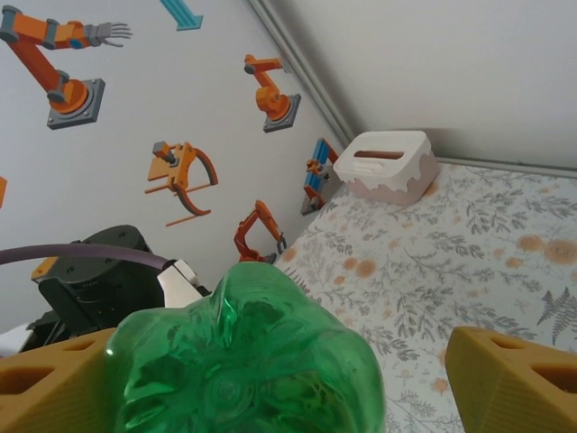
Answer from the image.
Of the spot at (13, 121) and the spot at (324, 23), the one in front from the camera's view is the spot at (13, 121).
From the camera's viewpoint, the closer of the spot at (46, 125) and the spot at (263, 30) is the spot at (46, 125).
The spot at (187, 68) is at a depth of twenty-eight inches.
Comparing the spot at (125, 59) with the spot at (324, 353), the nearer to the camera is the spot at (324, 353).
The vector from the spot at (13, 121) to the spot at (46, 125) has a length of two inches.
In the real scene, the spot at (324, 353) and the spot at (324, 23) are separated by thirty-two inches, point to point.
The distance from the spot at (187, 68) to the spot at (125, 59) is four inches.
